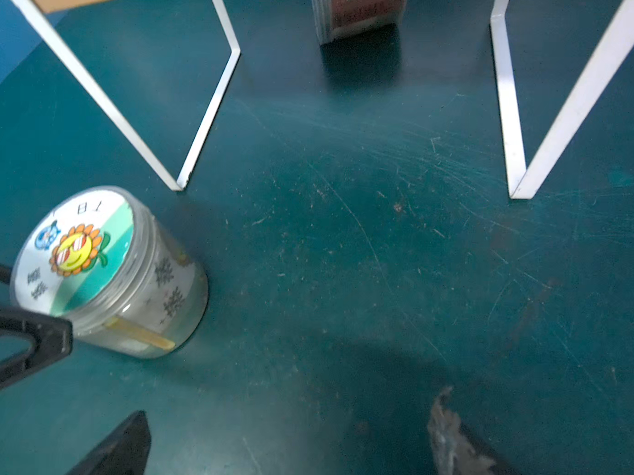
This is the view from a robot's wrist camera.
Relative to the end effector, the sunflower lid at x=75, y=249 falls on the left.
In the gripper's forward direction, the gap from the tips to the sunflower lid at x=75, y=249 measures 106 millimeters.
